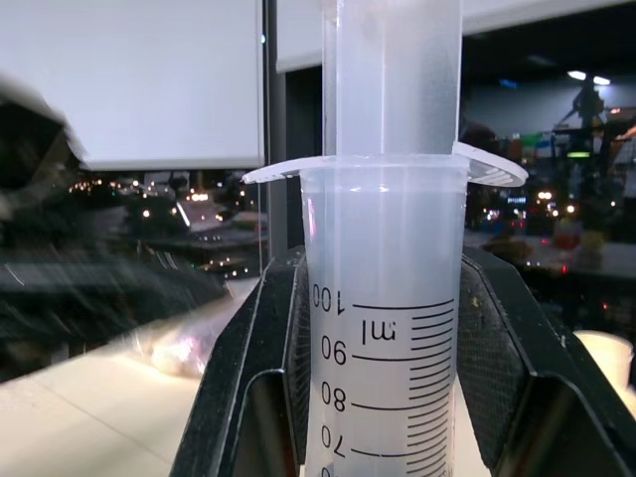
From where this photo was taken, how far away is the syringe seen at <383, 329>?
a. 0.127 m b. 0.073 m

b.

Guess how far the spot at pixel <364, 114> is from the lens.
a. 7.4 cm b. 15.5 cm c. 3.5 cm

a.

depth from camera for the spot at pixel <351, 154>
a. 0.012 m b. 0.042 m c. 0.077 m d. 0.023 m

c.

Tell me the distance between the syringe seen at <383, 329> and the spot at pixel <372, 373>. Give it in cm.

0.9 cm

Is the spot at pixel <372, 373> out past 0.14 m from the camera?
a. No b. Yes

a.

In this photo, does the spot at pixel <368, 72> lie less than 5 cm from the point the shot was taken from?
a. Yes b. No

b.

